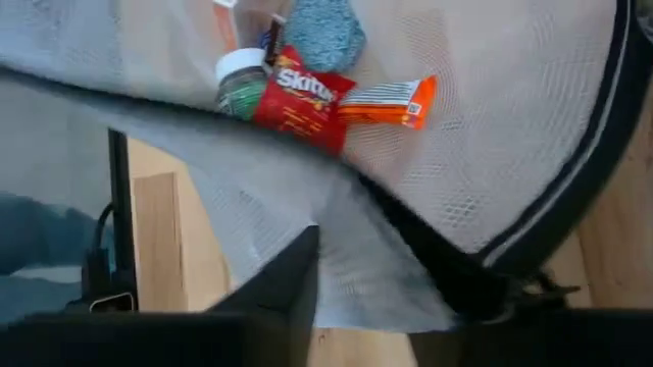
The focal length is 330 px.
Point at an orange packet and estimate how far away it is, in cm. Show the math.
Location: (383, 101)
Endpoints: (341, 102), (434, 102)
Apparent size = 434 - 341 = 93 px
True size ~ 6.7 cm
Depth = focal length * true size / apparent size = 330 * 6.7 / 93 = 23.8 cm
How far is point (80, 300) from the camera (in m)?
0.270
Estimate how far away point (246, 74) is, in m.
0.244
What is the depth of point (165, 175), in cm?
31.7
